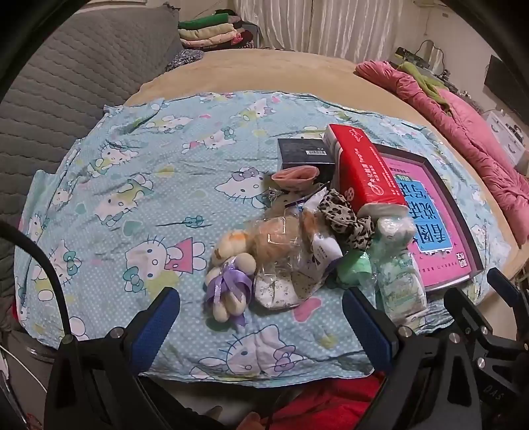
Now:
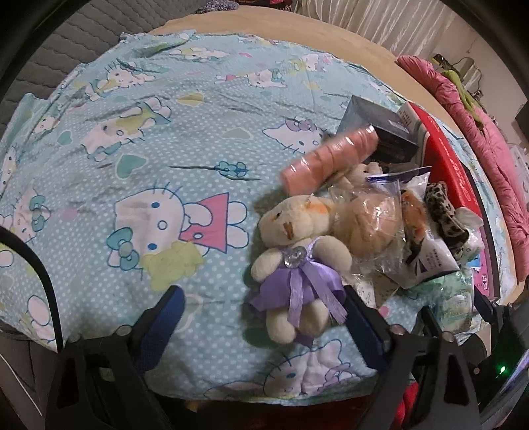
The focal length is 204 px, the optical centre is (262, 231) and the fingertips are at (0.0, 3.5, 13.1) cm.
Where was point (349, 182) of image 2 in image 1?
[270, 212]
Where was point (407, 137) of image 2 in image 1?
[324, 159]
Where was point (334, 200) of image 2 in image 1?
[251, 229]
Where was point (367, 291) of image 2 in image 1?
[285, 286]
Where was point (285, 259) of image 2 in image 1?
[220, 271]
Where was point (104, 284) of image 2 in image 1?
[123, 303]
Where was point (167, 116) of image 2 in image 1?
[151, 188]
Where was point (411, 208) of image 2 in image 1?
[306, 220]
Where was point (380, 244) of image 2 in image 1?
[276, 251]
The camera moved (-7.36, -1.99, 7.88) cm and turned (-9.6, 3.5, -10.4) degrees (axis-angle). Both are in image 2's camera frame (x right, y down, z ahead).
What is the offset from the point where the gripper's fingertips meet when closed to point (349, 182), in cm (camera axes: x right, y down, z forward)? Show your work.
Match in image 1: (270, 212)
Lens distortion: too large to triangulate
Depth by eye ≈ 17.1 cm
Right of the camera ≈ 8.0 cm
Down from the camera ≈ -4.5 cm
From the fingertips = (right, down, depth) − fingertips = (8.0, -4.5, 17.1) − (0.0, 3.5, 13.1) = (8.0, -8.0, 4.0) cm
Is that point where the fingertips would close? no
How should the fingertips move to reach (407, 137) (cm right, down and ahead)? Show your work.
Match in image 1: (324, 159)
Lens distortion: too large to triangulate
Depth by eye ≈ 16.6 cm
Right of the camera ≈ 16.3 cm
Down from the camera ≈ -10.5 cm
From the fingertips = (right, down, depth) − fingertips = (16.3, -10.5, 16.6) − (0.0, 3.5, 13.1) = (16.3, -14.0, 3.5) cm
Is that point where the fingertips would close? no
